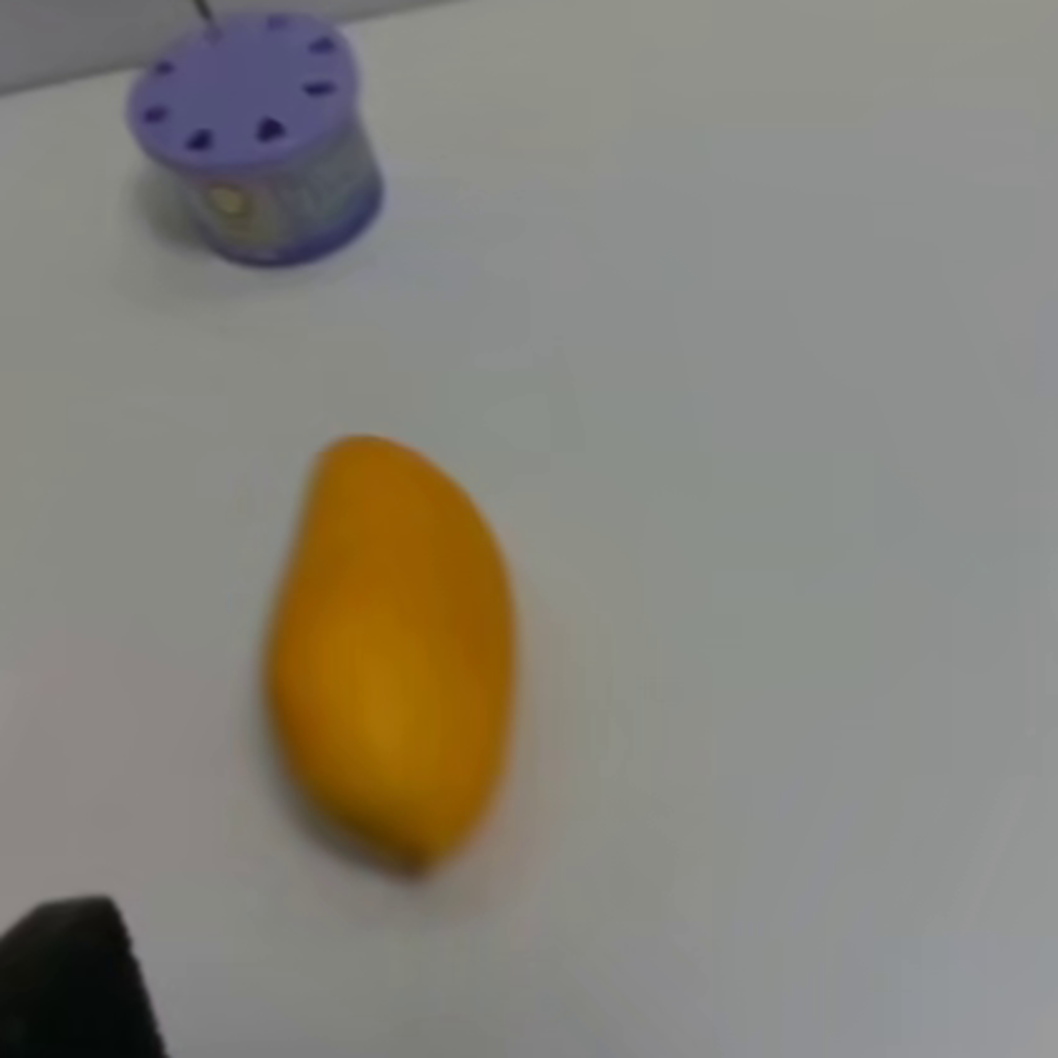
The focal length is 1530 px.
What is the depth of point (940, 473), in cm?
49.0
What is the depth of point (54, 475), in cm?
50.6
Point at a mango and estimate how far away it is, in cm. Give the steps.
Location: (390, 675)
Edge pixels: (270, 632), (514, 673)
Size in the image = sqrt((514 - 270)**2 + (673 - 632)**2) = 247 px
Physical size ~ 6.4 cm
Distance from the camera = focal length * physical size / size in the image = 1530 * 6.4 / 247 = 39.6 cm
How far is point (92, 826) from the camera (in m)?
0.427
